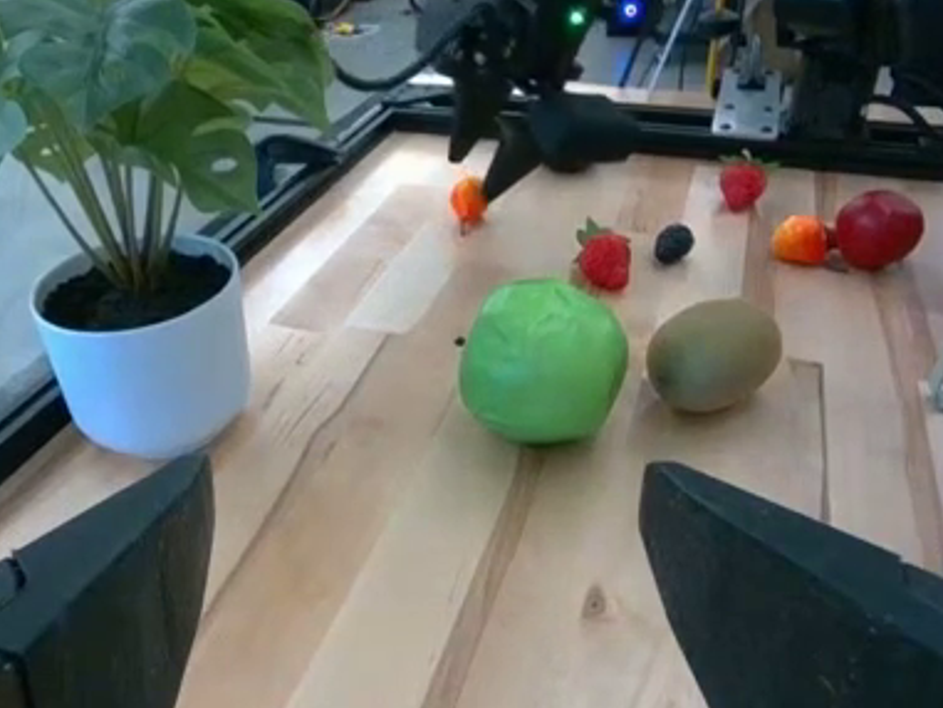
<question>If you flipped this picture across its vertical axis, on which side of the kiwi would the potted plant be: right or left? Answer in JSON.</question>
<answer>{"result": "right"}</answer>
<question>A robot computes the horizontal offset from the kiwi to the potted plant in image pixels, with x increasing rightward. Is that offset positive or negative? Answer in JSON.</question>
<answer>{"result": "negative"}</answer>
